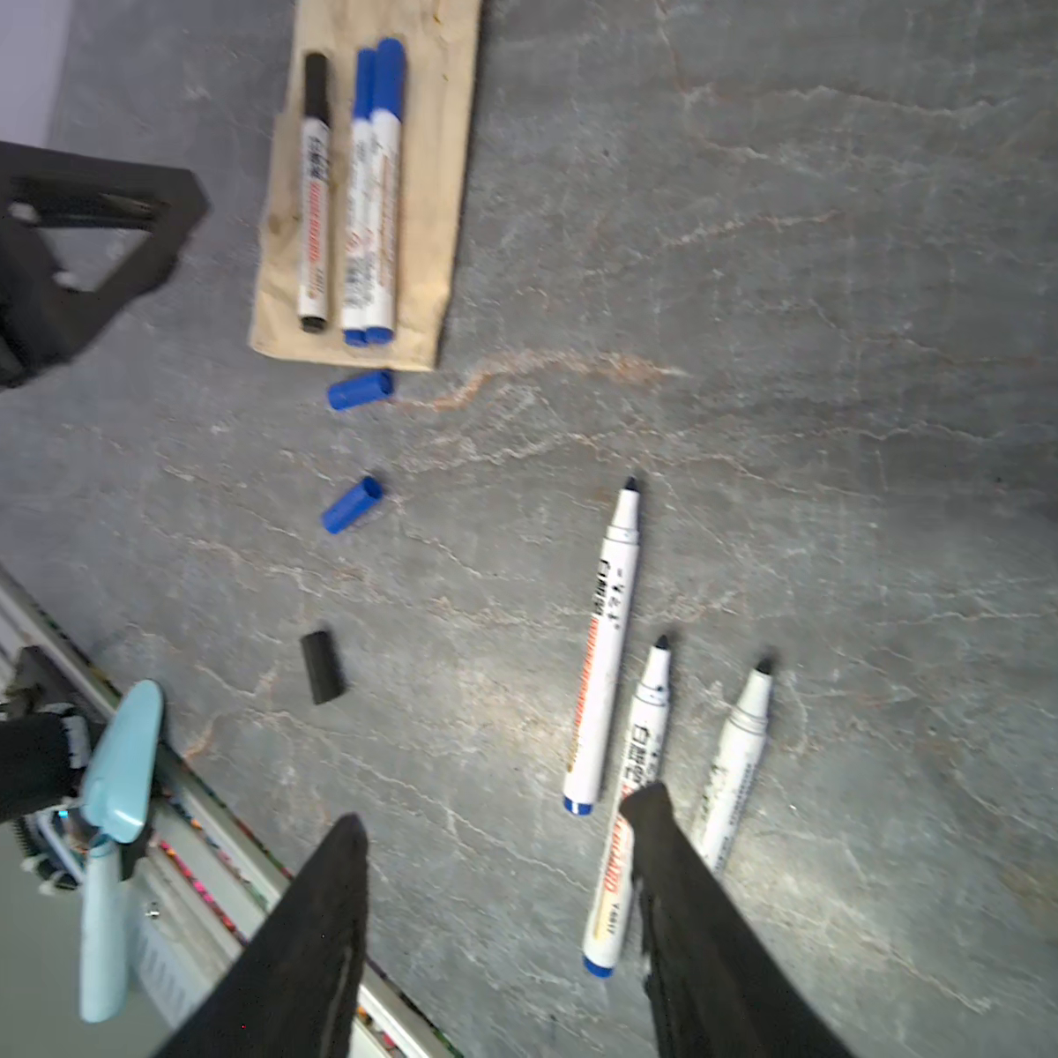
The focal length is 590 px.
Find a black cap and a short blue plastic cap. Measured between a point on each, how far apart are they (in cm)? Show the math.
Black cap: at (313, 56), depth ≈ 31.5 cm
Short blue plastic cap: at (366, 53), depth ≈ 29.5 cm
Gap in the image plane ≈ 3.5 cm
Depth gap = 31.5 - 29.5 = 2.0 cm
Total distance = √(gap in the image plane² + depth gap²) = √(3.5² + 2.0²) = 4.0 cm
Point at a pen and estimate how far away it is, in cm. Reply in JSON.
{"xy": [595, 699], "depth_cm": 23.0}
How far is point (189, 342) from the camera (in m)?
0.39
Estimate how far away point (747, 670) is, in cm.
21.6
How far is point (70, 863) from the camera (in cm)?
43.3
